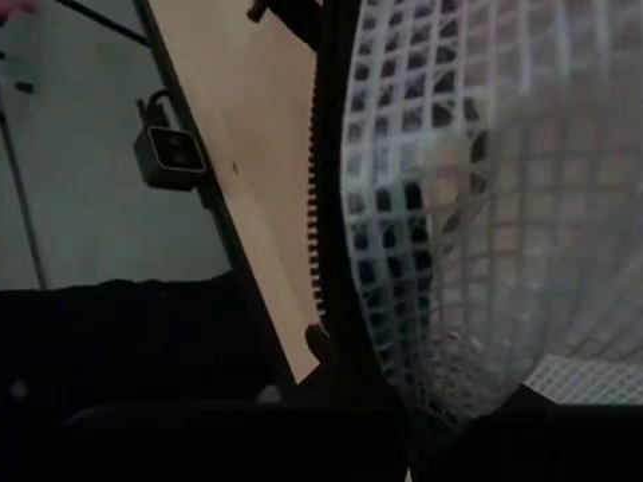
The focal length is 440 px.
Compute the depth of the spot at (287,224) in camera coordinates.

Maybe 344 mm.

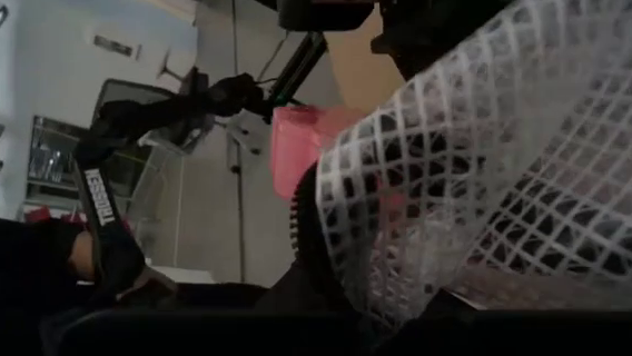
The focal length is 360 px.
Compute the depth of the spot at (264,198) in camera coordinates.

Maybe 2549 mm.

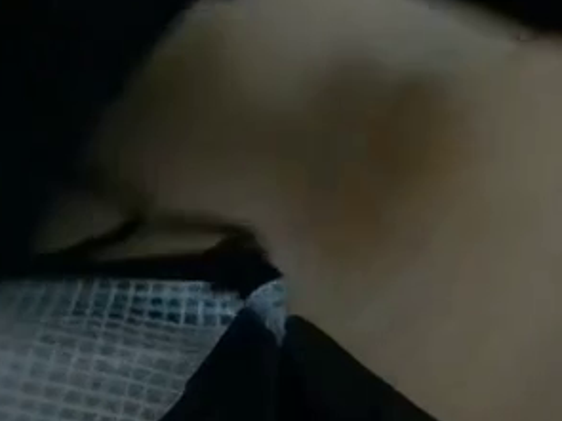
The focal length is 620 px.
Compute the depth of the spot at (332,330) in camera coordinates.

Maybe 126 mm.

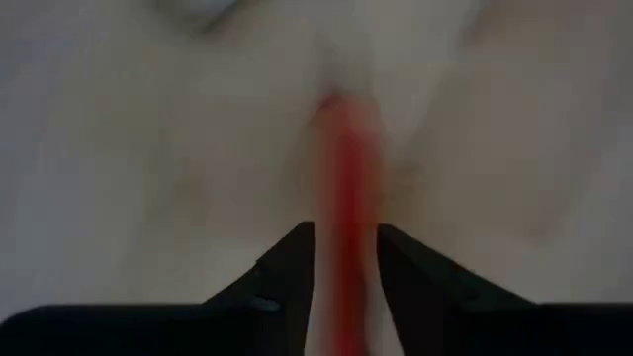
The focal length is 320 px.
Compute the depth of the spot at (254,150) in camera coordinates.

Maybe 120 mm.

